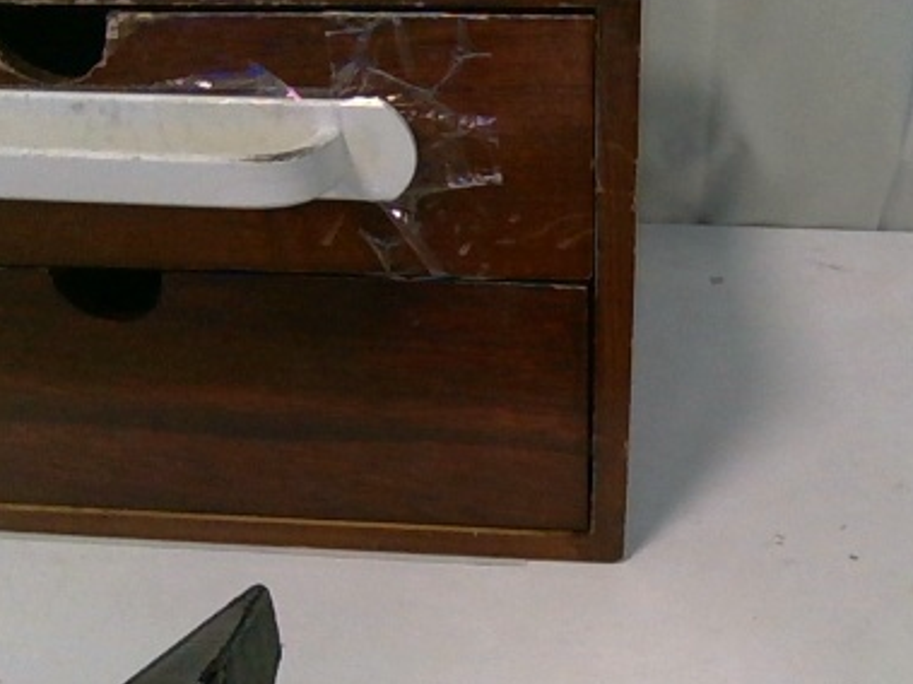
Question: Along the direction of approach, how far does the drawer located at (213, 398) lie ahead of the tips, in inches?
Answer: 8.5 in or so.

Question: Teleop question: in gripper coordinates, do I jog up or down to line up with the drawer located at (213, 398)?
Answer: The gripper should go down.

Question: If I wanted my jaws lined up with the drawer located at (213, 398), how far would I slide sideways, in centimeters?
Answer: I'd say 13.6 cm to the left.

